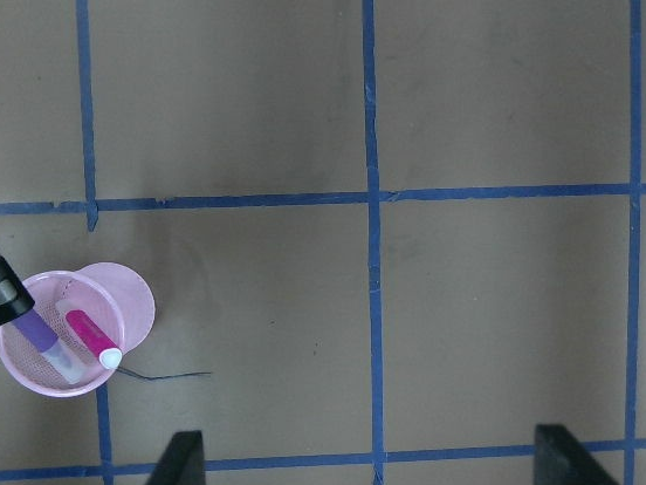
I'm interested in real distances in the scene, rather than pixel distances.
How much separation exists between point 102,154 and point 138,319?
0.147 m

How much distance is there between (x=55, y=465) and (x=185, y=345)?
16.2 centimetres

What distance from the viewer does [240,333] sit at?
489mm

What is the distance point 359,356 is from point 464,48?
289 millimetres

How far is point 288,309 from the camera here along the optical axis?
0.489 meters

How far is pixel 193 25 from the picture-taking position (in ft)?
1.532

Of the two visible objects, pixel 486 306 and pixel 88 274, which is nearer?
pixel 88 274

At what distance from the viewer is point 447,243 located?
490 millimetres

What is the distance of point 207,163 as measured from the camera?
0.476 m

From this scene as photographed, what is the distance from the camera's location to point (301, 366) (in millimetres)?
493

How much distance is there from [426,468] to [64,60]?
48.4cm

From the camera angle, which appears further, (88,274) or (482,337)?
(482,337)

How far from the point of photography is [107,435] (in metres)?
0.491

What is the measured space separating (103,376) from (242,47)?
0.950 ft

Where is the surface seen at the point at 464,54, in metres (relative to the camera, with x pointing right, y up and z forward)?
(0.124, 0.165, 0.478)

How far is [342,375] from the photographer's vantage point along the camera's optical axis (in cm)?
49.5

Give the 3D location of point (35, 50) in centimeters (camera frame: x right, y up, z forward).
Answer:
(-24.5, 16.3, 46.3)

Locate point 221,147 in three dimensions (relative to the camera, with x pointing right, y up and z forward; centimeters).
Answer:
(-8.8, 8.3, 47.6)

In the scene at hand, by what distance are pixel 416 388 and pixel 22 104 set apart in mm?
426

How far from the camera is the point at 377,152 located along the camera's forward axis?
481 mm
